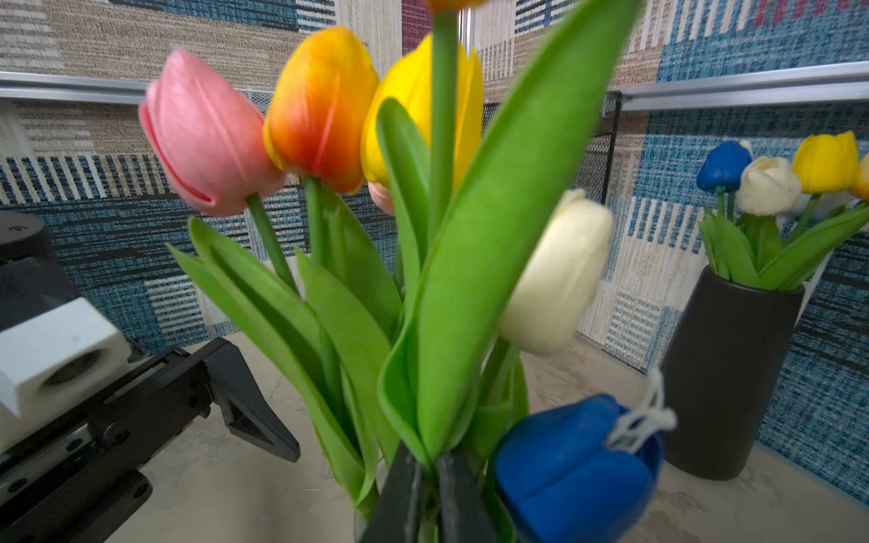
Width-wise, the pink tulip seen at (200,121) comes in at three centimetres.
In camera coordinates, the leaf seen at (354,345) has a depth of ten centimetres.
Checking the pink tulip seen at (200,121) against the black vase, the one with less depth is the pink tulip.
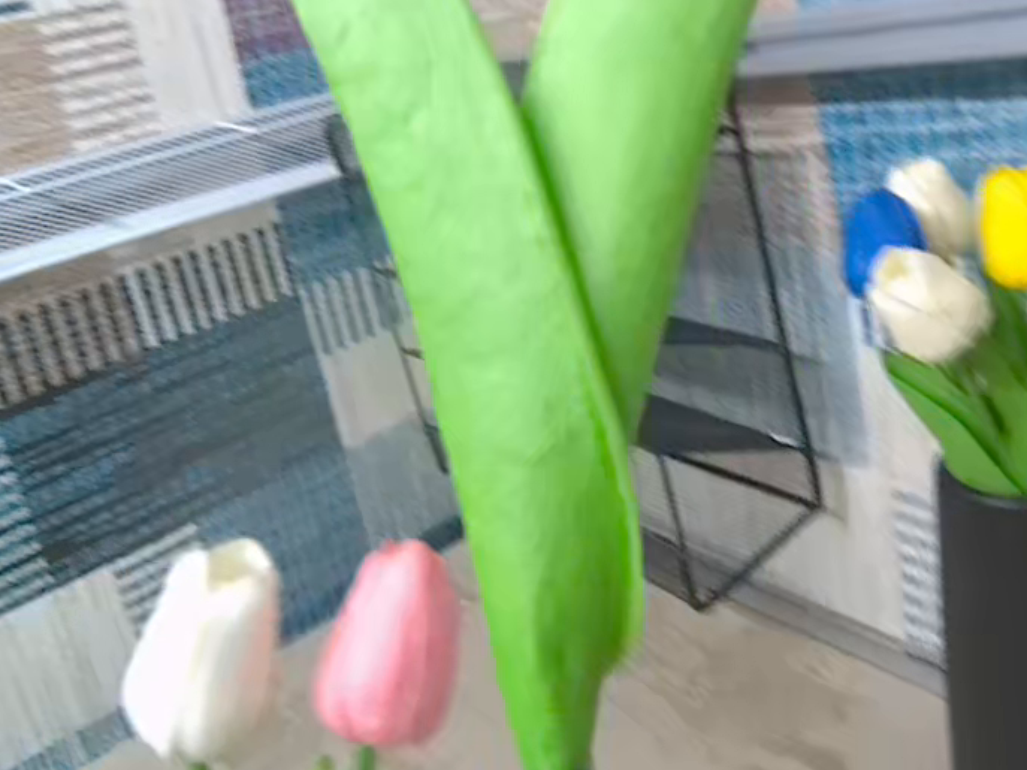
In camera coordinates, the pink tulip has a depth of twenty-four centimetres.
